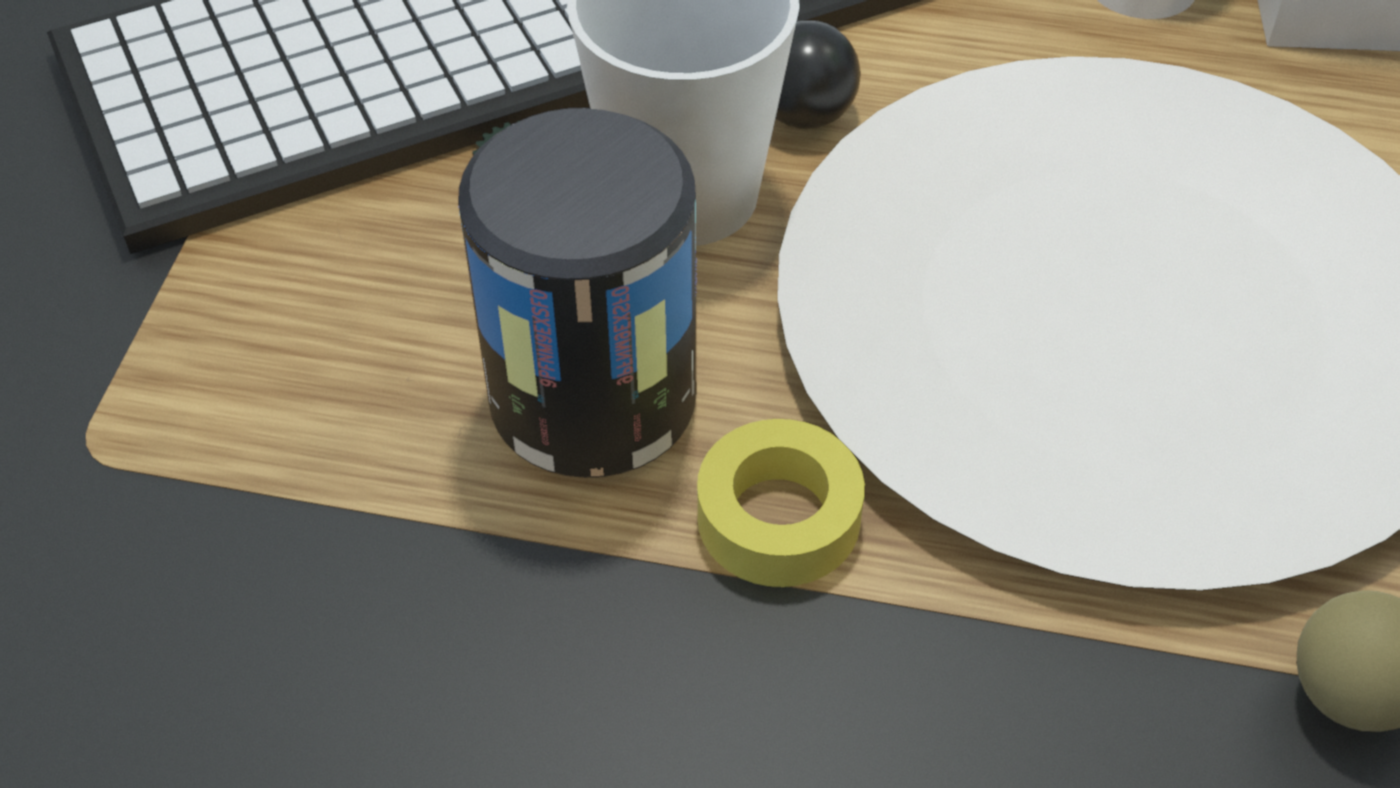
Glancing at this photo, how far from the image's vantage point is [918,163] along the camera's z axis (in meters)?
0.695

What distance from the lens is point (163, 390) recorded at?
2.096 ft

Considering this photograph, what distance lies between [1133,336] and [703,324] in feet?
0.517

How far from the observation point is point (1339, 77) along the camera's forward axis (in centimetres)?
74.2

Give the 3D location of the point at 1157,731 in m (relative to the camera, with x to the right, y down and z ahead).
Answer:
(0.143, 0.106, 0.555)

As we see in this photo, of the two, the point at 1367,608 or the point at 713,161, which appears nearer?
the point at 1367,608

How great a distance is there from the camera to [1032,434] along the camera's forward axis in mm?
621

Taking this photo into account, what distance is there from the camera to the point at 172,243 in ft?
2.247

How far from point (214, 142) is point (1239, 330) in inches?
15.72

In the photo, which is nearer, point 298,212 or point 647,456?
point 647,456

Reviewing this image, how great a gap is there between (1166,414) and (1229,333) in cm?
4.8

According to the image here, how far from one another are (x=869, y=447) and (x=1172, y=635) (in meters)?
0.116

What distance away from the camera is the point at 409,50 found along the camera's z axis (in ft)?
2.388

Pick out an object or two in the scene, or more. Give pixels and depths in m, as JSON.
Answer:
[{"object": "ball", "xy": [1354, 660], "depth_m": 0.527}]

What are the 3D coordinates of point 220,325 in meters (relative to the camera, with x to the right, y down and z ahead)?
(-0.178, -0.025, 0.658)

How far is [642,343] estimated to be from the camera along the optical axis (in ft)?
1.846

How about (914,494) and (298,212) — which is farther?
(298,212)

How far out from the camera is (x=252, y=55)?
2.382 feet
